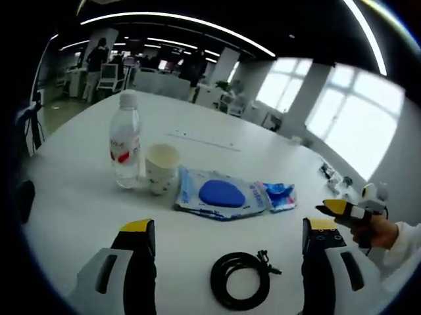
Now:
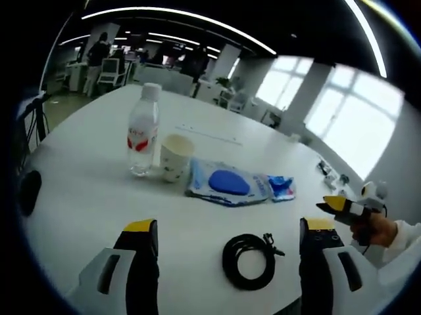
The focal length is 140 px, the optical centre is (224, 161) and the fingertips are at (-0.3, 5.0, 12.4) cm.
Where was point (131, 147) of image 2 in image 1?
[113, 159]
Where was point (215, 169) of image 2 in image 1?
[207, 179]
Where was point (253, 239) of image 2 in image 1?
[246, 257]
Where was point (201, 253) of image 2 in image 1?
[189, 272]
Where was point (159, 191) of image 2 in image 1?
[146, 204]
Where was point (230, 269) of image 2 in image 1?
[218, 290]
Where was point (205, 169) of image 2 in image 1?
[196, 180]
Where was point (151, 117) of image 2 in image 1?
[131, 126]
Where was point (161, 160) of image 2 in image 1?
[146, 171]
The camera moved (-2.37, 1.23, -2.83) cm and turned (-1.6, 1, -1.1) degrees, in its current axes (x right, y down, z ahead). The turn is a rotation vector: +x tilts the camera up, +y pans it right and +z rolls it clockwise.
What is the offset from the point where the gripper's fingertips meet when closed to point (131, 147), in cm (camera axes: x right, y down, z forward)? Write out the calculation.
In image 1: (113, 159)
Lens distortion: too large to triangulate
Depth ≈ 20.5 cm
Right of the camera ≈ -16.4 cm
Down from the camera ≈ -2.5 cm
From the fingertips = (right, down, depth) - fingertips = (-16.4, -2.5, 20.5) - (-0.3, 5.0, 12.4) = (-16.1, -7.5, 8.1) cm
Would the fingertips close on that exact spot? no
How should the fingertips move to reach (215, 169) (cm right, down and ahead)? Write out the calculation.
In image 1: (207, 179)
Lens distortion: small
Without the rotation = (207, 179) rotated by (1.6, -1, 1.1) degrees = (204, 175)
Disparity in x = 204 - 215 = -11 px
Pixels from centre = 204 - 224 = -20 px
Depth = (focal length × move right - pixels from centre × move ahead) / disparity = (140 × (-2.37) - (-20) × (-2.83)) / (-11) = (-331.8 - 56.6) / (-11) = -388.4 / (-11) = 35.3 cm
Right of the camera = (x - centre x) × depth / focal length = (215 - 224) × 35.3 / 140 = -2.3 cm
Down from the camera = (y - centre y) × depth / focal length = (169 - 161) × 35.3 / 140 = 2.0 cm
From the fingertips = (right, down, depth) - fingertips = (-2.3, 2.0, 35.3) - (-0.3, 5.0, 12.4) = (-2.0, -3.0, 22.9) cm
Would the fingertips close on that exact spot? no
